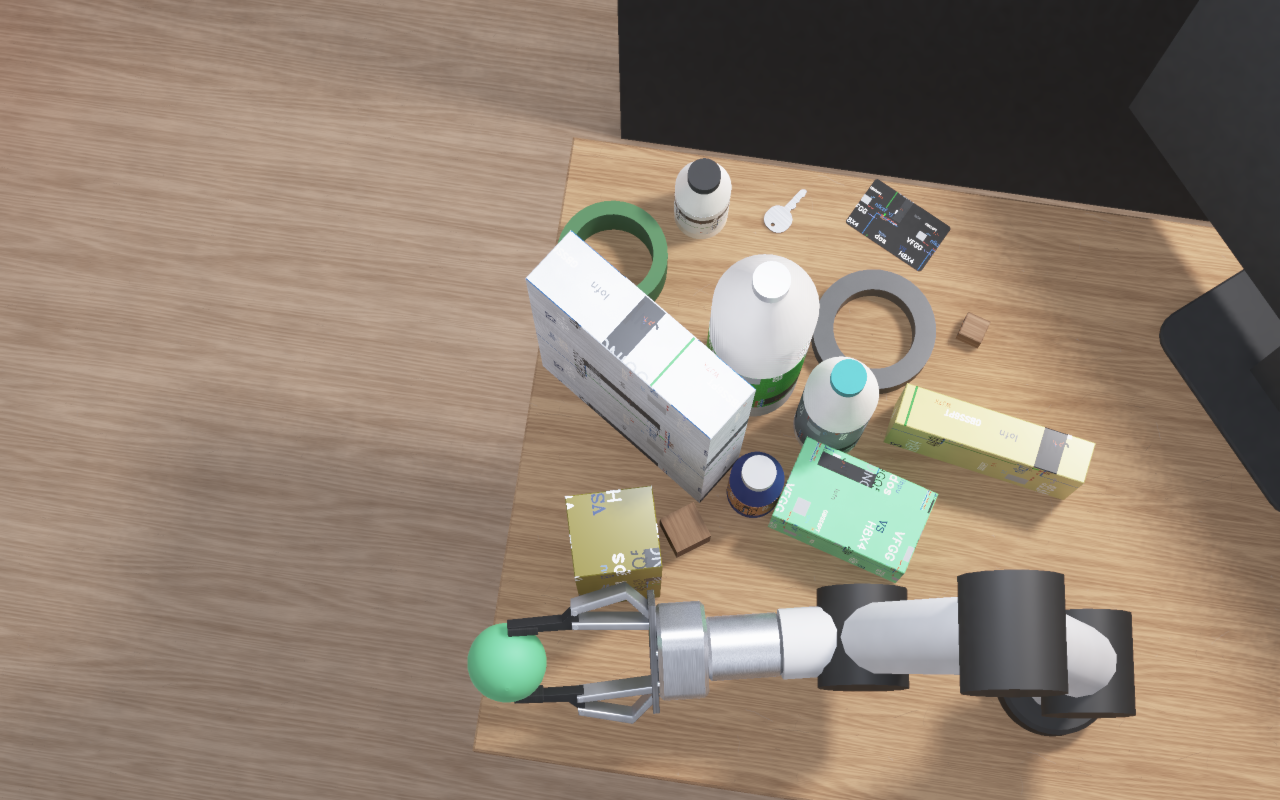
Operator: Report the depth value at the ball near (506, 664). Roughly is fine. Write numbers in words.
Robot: Six feet.
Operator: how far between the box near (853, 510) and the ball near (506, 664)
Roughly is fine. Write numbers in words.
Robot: One foot.
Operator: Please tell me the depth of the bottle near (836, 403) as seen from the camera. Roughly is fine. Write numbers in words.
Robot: Six feet.
